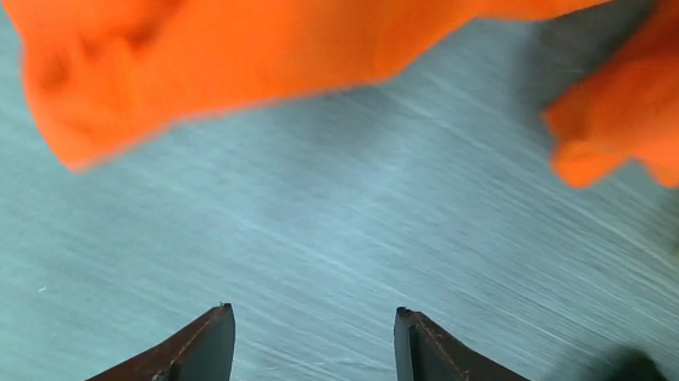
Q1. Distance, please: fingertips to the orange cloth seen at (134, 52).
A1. I estimate 0.123 m.

